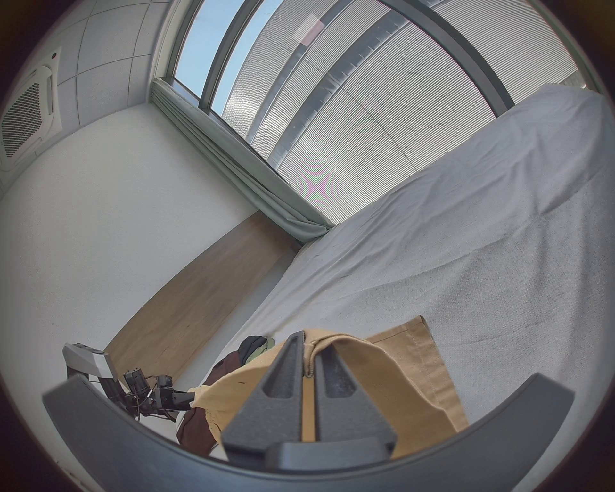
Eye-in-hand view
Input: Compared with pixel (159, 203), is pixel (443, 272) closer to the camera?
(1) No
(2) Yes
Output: 2
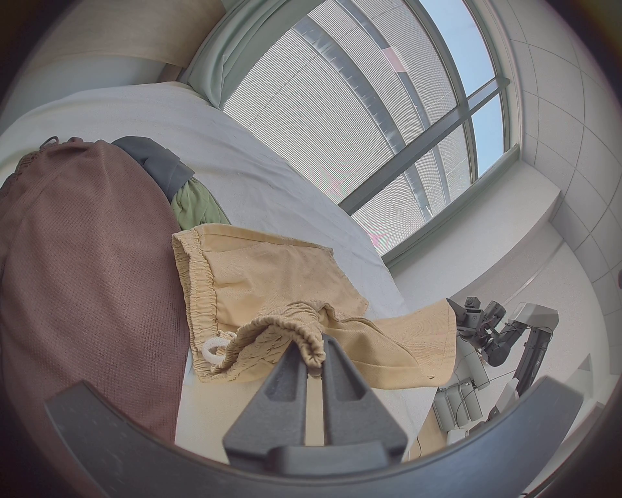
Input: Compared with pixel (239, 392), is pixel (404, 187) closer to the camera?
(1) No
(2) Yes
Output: 1
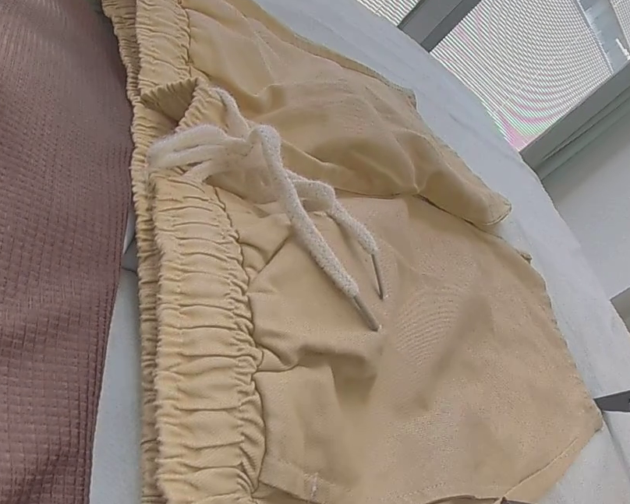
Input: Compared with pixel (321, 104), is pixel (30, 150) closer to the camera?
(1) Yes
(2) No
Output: 1
